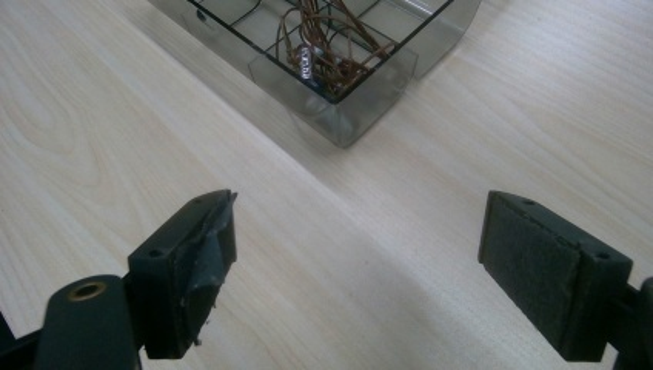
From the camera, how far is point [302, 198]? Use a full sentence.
Along the camera's viewing axis, point [302, 198] is 16 centimetres out.
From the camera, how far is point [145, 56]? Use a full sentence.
Along the camera's viewing axis, point [145, 56] is 21 centimetres out.
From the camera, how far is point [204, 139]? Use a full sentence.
Along the camera's viewing axis, point [204, 139] is 18 centimetres out.
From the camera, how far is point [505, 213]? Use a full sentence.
Along the camera's viewing axis, point [505, 213] is 8 centimetres out.
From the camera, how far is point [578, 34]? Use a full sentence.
Along the camera's viewing axis, point [578, 34] is 20 centimetres out.
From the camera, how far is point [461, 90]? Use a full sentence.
Along the camera's viewing axis, point [461, 90] is 19 centimetres out.
